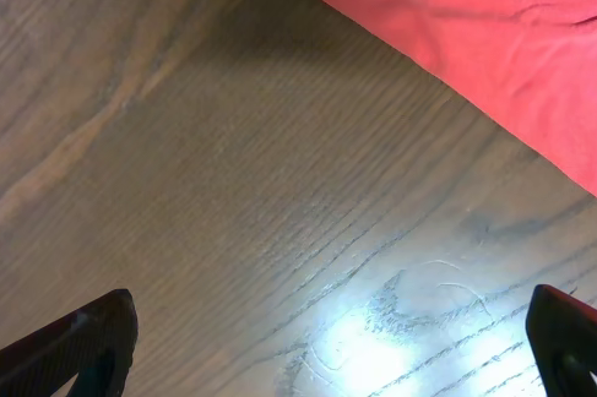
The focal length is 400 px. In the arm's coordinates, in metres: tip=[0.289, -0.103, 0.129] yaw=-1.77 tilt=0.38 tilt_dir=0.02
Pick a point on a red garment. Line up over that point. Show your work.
Red garment: pixel (573, 41)
Where the gripper would land: (350, 220)
Error right in the image ≈ 0.119 m
Error up in the image ≈ 0.099 m
Image right, in the arm's axes = (cos(yaw), sin(yaw)) = (cos(-1.77), sin(-1.77)) = (-0.198, -0.980)
Image up, in the arm's axes = (-sin(yaw), cos(yaw)) = (0.980, -0.198)
Move = error right · image right + error up · image up = 0.119 · (-0.198, -0.980) + 0.099 · (0.980, -0.198) = (0.073, -0.136) m
New position = tip + move = (0.289, -0.103) + (0.073, -0.136) = (0.362, -0.239) m
Length of the move = √(0.073² + (-0.136)²) = 0.154 m
Lined up already (within 0.02 m)? 0.154 ≥ 0.02, so no
